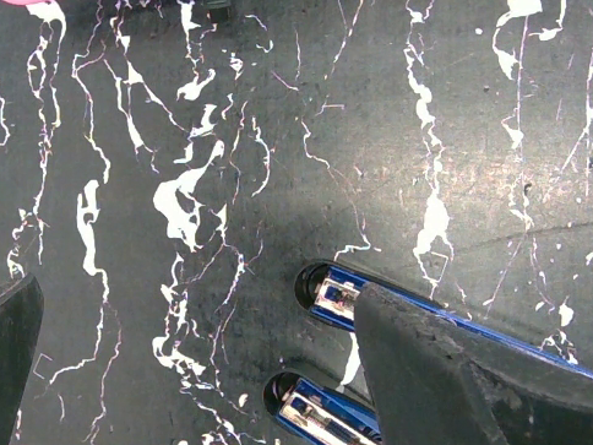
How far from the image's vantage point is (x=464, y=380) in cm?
9.2

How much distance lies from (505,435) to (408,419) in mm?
37

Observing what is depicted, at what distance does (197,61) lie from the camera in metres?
0.273

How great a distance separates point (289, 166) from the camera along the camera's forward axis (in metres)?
0.269

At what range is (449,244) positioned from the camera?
26.2 centimetres

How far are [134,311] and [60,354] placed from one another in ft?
0.172

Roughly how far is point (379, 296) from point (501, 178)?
5.83 inches

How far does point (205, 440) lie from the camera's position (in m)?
0.274

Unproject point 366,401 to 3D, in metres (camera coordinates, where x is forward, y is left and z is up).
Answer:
(0.266, -0.033, -0.087)

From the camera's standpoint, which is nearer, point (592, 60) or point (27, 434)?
point (592, 60)

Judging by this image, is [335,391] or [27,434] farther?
[27,434]

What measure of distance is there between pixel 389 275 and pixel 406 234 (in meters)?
0.021

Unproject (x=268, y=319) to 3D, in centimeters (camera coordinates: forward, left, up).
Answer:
(27.0, 1.5, -4.9)

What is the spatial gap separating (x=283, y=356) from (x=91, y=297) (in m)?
0.109

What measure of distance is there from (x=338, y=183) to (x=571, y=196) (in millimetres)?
101

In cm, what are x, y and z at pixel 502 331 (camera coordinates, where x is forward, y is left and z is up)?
(26.1, -9.2, -5.0)

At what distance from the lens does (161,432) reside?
0.276m

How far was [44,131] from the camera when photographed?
0.921 ft

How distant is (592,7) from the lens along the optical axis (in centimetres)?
25.7

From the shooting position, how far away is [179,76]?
0.897 feet
